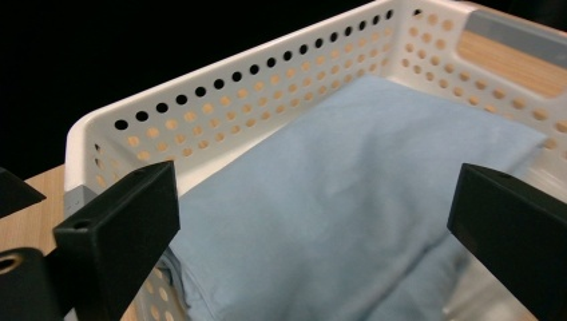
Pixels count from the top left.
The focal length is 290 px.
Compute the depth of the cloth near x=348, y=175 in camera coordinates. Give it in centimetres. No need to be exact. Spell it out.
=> Nineteen centimetres.
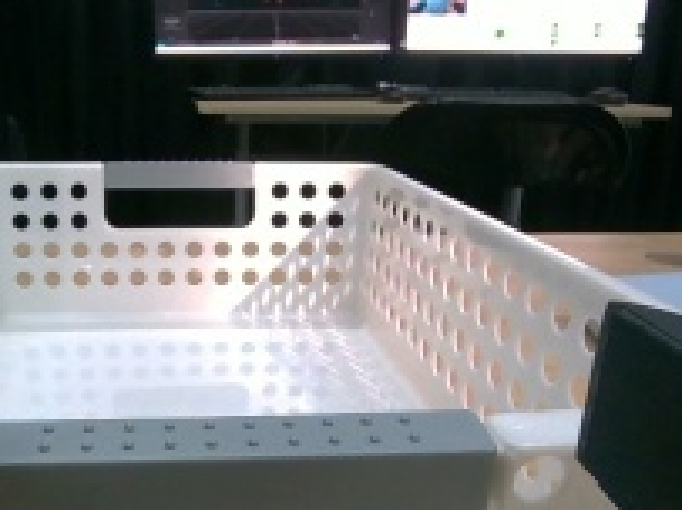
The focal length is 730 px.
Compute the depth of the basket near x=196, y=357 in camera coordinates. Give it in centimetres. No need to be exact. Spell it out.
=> Thirty-five centimetres.
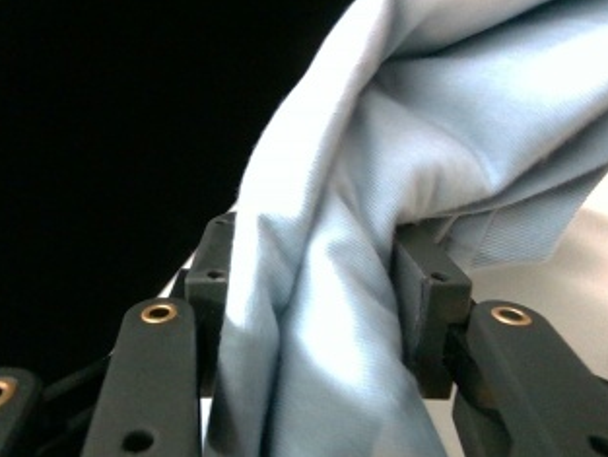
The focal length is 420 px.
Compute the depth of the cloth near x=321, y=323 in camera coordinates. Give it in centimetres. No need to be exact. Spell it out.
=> Seven centimetres.
